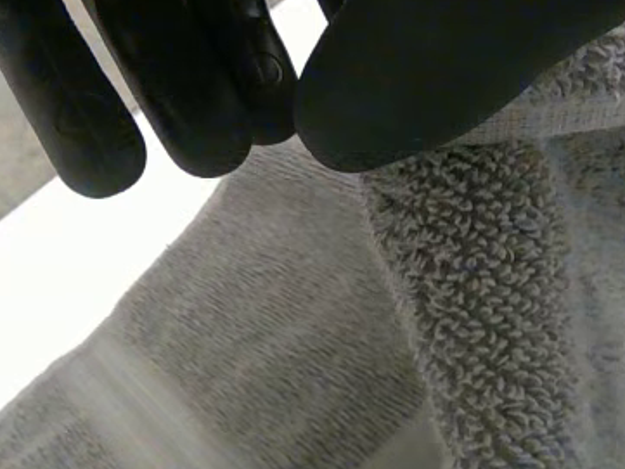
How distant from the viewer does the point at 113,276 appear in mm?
439

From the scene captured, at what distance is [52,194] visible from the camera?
1.959 feet

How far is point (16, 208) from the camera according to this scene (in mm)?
618

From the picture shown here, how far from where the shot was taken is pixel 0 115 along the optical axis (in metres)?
0.589

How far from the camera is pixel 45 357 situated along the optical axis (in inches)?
15.88

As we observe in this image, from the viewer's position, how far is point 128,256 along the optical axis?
0.448 meters

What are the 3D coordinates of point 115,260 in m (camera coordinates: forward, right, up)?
(0.453, -0.132, -0.017)

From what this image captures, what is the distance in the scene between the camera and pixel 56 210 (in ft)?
1.855

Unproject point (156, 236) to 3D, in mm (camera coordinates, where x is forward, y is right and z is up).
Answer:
(451, -104, -1)

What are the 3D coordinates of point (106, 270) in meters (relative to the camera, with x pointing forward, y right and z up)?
(0.448, -0.137, -0.024)

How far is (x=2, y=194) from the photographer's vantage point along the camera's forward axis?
61.4 cm

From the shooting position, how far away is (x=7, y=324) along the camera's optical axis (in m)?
0.459

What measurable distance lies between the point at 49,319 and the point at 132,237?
7.6 centimetres
